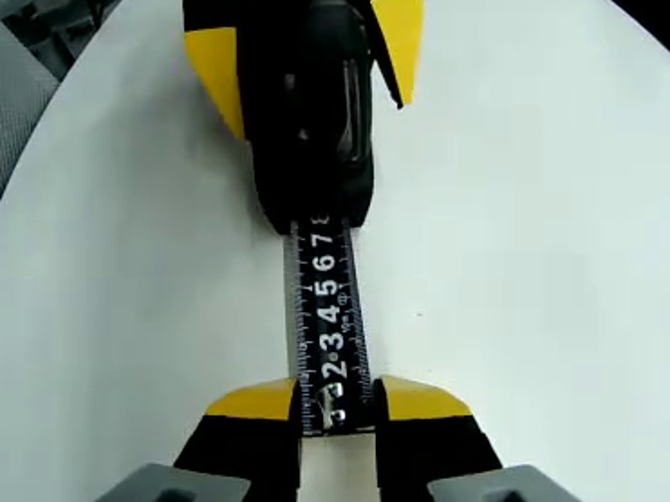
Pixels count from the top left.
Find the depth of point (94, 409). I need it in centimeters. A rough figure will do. 12 cm
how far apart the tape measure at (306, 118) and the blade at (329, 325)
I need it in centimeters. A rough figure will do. 7 cm
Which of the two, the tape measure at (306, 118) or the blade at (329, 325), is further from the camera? The blade
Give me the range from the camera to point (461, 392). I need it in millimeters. 128 mm
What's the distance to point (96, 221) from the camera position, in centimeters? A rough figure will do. 17 cm
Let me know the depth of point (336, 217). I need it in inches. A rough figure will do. 6 in
